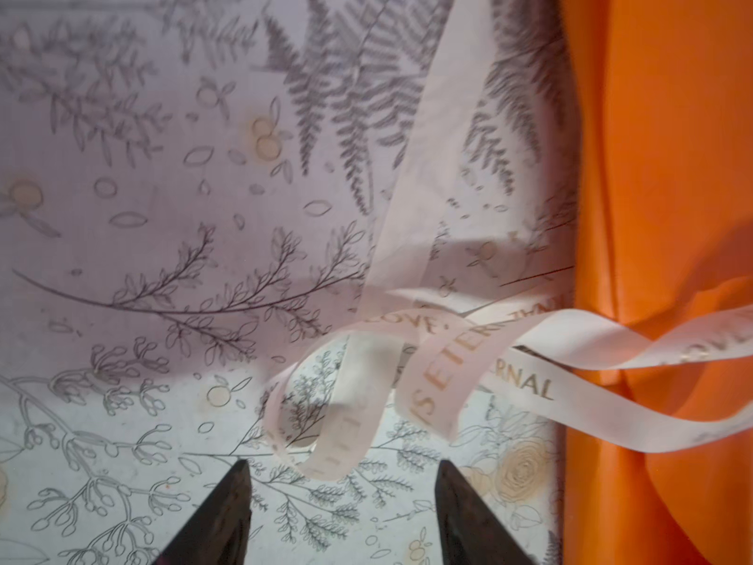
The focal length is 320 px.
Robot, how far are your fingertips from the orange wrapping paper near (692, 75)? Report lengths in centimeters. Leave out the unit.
17.5

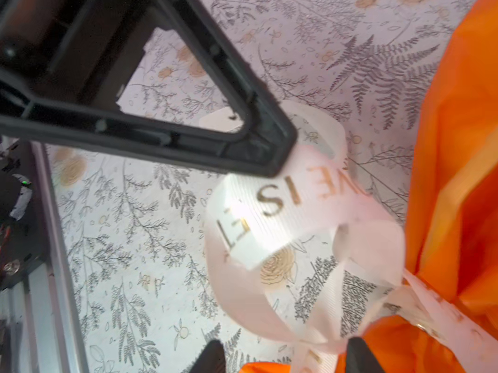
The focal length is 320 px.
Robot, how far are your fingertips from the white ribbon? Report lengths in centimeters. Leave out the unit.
4.3

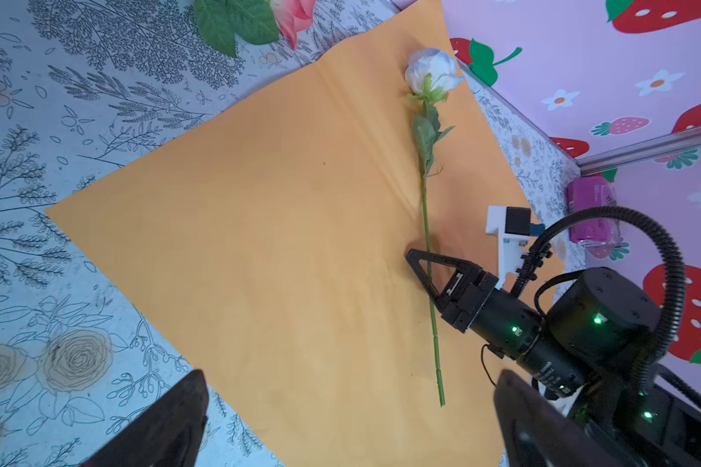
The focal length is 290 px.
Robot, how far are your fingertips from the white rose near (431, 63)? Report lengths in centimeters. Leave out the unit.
39.3

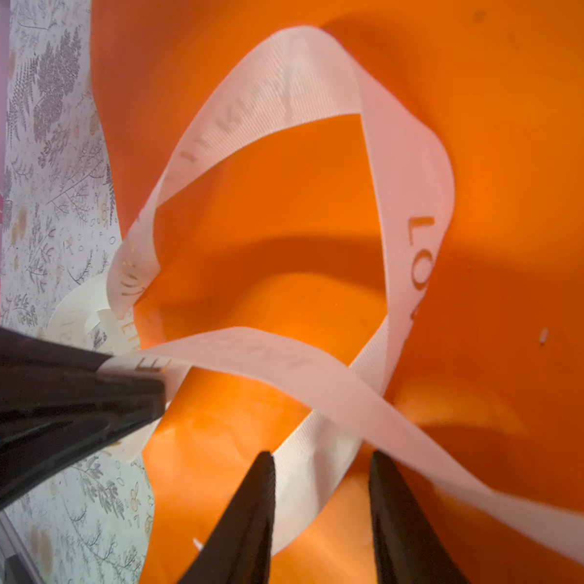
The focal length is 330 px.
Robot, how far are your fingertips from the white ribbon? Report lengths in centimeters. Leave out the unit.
10.6

